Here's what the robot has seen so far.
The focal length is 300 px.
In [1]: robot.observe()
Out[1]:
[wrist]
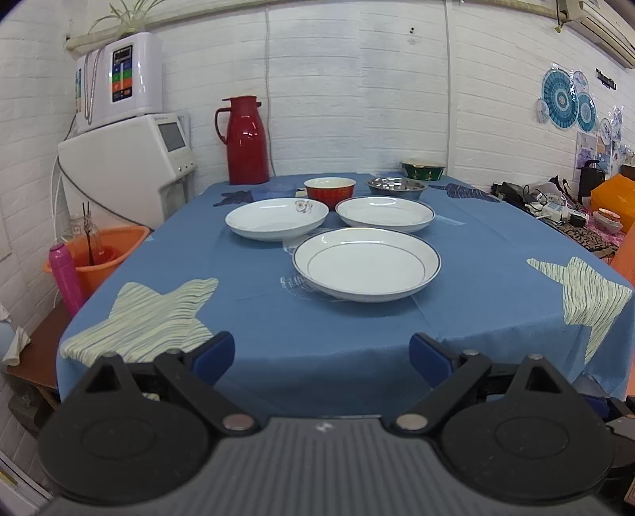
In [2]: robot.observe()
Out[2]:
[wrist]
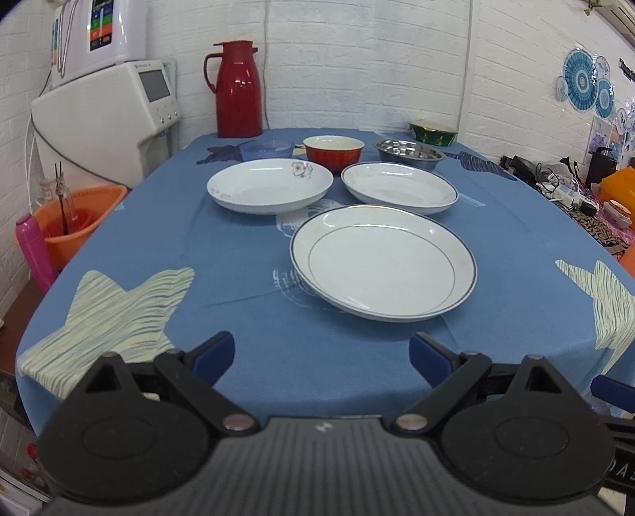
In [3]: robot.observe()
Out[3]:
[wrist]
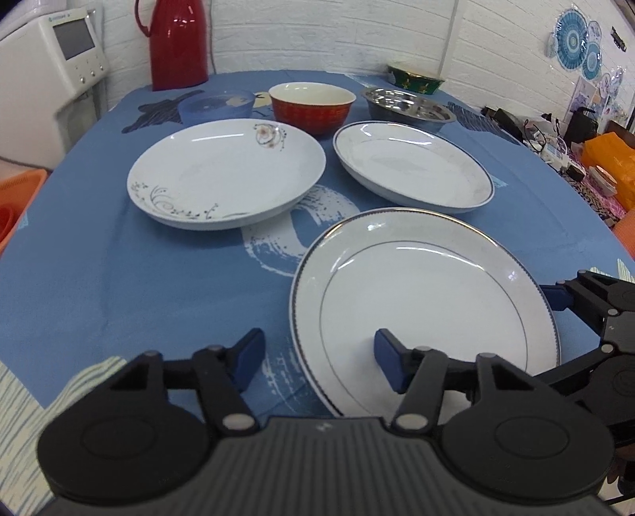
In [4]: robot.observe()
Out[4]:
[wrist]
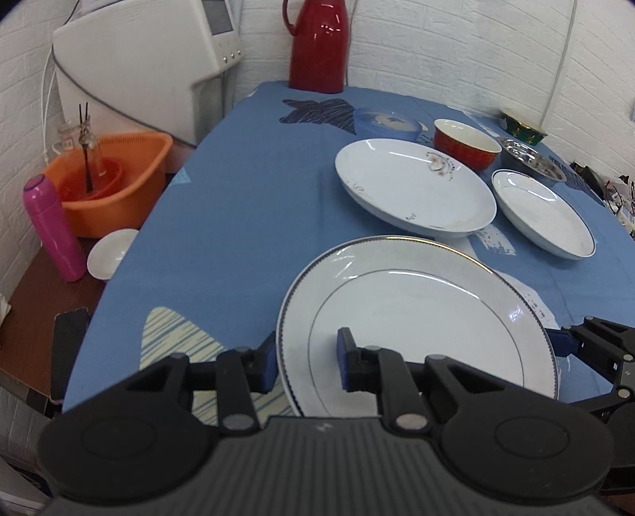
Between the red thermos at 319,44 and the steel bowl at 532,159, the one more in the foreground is the steel bowl.
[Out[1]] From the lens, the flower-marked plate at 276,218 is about 0.550 meters away.
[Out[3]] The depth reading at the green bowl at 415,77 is 0.605 meters.
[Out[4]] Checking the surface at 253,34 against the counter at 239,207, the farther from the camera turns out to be the surface at 253,34.
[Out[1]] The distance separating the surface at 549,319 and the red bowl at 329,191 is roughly 0.443 meters.
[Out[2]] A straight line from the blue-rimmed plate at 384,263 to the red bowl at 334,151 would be 0.251 meters long.
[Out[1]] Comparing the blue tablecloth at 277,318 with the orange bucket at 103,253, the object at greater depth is the orange bucket.
